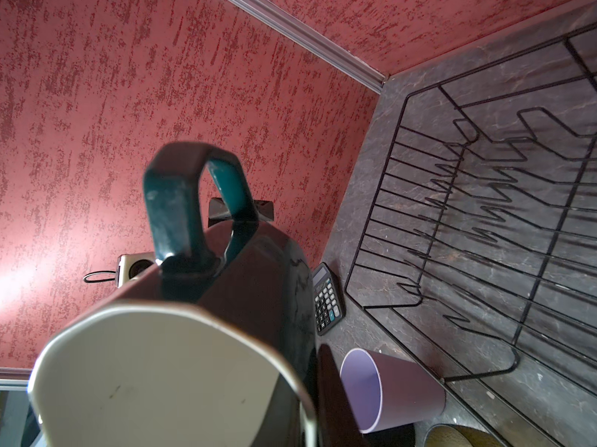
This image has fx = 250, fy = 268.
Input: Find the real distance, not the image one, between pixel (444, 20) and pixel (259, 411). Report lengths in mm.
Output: About 628 millimeters
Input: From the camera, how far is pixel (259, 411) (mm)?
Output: About 100 millimeters
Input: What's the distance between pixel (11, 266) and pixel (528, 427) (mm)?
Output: About 994 millimeters
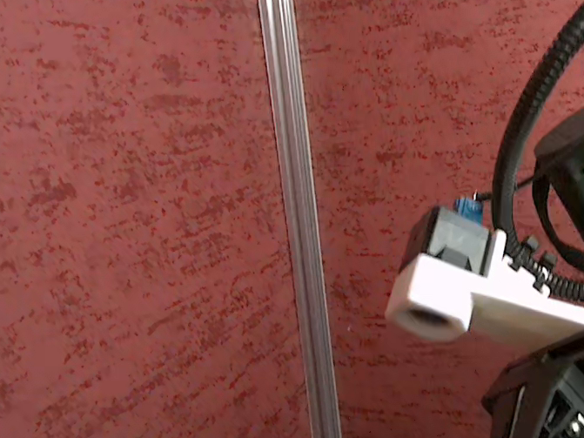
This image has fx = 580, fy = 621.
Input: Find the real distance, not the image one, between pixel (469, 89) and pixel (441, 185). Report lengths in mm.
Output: About 131 millimeters
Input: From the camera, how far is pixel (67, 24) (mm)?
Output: About 605 millimeters
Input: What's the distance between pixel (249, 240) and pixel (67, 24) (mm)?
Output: About 321 millimeters
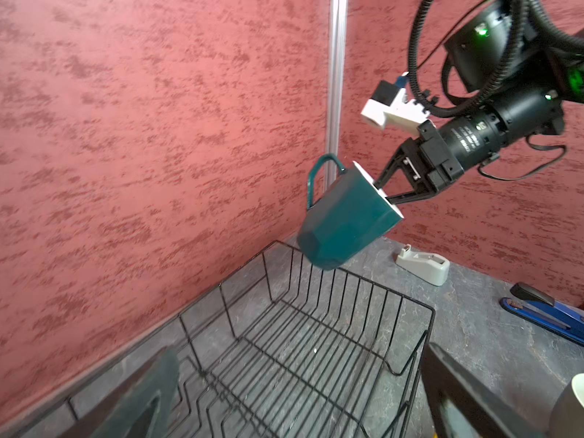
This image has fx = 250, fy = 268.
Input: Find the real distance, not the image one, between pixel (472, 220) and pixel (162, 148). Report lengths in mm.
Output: About 776 millimeters
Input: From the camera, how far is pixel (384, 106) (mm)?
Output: About 301 millimeters
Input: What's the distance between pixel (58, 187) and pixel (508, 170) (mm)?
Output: About 890 millimeters
